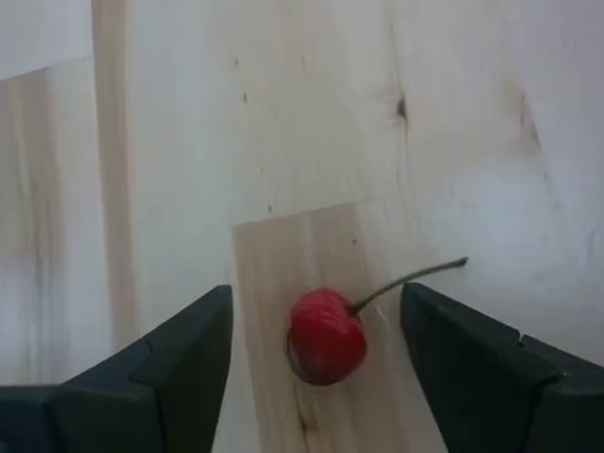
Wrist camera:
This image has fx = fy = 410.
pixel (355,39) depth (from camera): 12.6 centimeters.
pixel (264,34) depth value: 13.1 centimeters.
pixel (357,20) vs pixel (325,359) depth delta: 3.1 centimeters.
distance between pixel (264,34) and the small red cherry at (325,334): 9.5 centimeters.
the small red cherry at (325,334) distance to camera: 9.6 centimeters.
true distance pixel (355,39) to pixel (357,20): 0.6 centimeters.
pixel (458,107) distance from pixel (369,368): 7.6 centimeters.
